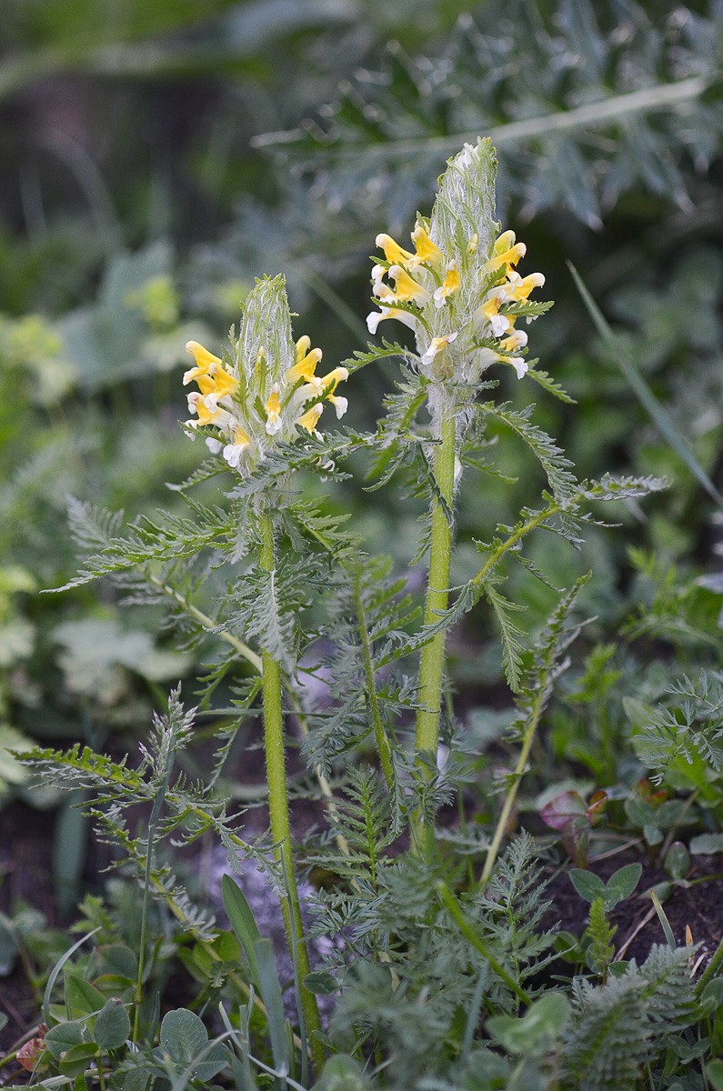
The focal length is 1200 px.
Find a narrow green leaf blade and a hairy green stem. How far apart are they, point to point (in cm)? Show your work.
Narrow green leaf blade: pixel (243, 925), depth ≈ 28.5 cm
Hairy green stem: pixel (281, 808), depth ≈ 29.1 cm
Offset across the image ≈ 2.8 cm
Depth offset = 29.1 − 28.5 = 0.6 cm
Straight-line distance = √(offset across the image² + depth offset²) = √(2.8² + 0.6²) = 2.9 cm
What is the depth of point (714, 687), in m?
0.306
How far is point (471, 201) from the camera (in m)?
0.277
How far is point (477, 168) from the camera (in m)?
0.276
